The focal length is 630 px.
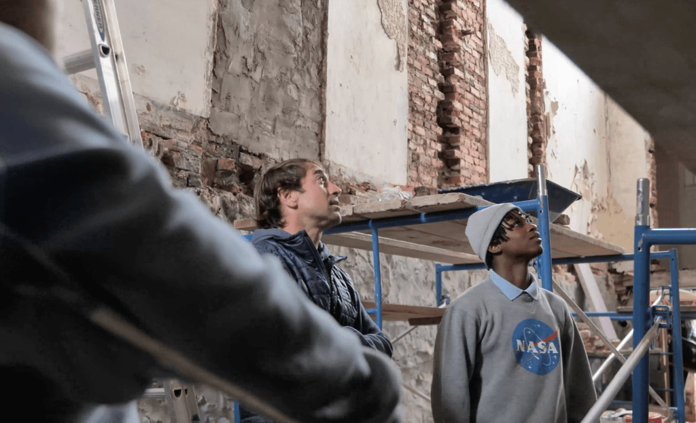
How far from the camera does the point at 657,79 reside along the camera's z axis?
14.9 inches

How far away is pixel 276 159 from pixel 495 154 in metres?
3.10

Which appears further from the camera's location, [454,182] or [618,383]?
[454,182]

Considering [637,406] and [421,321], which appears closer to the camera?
[637,406]

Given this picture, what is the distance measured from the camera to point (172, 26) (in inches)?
143

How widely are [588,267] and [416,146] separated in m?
3.99

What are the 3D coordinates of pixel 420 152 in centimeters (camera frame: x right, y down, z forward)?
(66, -54, 570)

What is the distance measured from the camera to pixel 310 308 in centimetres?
42

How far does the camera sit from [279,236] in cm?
228

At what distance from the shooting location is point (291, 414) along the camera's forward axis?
41 centimetres

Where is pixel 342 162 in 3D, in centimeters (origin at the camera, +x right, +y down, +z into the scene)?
(-4, -38, 485)

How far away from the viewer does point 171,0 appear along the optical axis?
3.65 m

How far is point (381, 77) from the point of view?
5293mm

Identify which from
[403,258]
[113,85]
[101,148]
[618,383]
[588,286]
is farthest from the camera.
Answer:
[588,286]

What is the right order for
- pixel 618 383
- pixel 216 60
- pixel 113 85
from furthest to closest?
pixel 216 60 > pixel 618 383 > pixel 113 85

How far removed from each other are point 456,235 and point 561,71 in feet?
18.2

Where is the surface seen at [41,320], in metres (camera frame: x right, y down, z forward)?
(-0.18, 0.06, 0.37)

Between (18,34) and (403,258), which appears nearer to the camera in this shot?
(18,34)

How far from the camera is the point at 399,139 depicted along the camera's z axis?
17.8 feet

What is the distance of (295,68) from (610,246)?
8.16 ft

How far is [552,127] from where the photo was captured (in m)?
8.11

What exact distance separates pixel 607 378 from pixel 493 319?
496cm

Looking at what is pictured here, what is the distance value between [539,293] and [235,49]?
2643 millimetres
